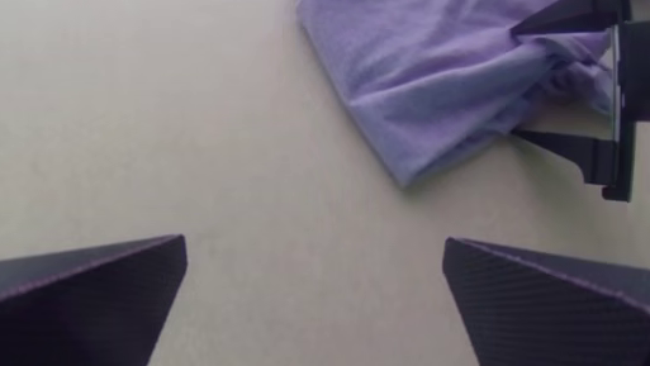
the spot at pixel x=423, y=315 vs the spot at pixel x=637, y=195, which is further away the spot at pixel x=637, y=195
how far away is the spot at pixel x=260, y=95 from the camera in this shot about 27.6 cm
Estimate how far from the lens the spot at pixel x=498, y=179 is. about 29.8 cm
